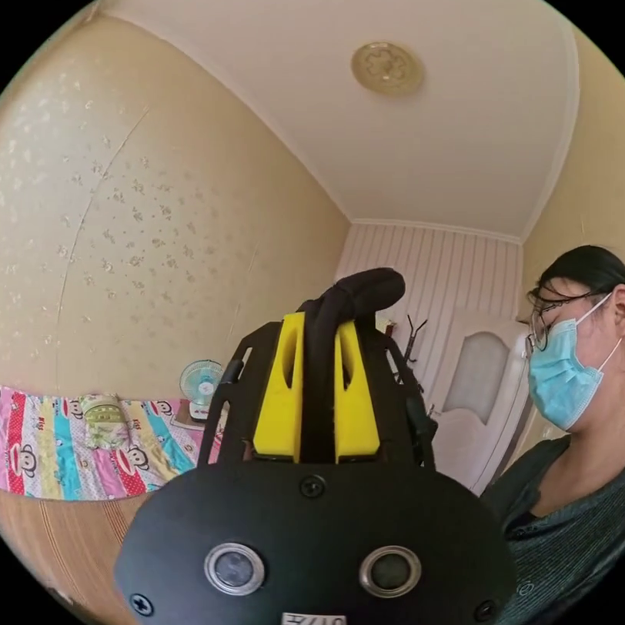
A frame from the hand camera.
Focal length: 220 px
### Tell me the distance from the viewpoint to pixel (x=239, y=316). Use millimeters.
It's 1517 millimeters away.

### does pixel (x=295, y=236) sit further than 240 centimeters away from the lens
no

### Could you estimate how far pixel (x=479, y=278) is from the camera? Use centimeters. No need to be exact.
Somewhere near 157 centimeters.

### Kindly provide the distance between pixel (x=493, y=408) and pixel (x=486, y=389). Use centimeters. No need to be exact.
I'd say 18 centimeters.

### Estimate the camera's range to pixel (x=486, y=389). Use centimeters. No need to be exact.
134 centimeters or so.

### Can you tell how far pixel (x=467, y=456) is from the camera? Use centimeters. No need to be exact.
Maybe 126 centimeters.

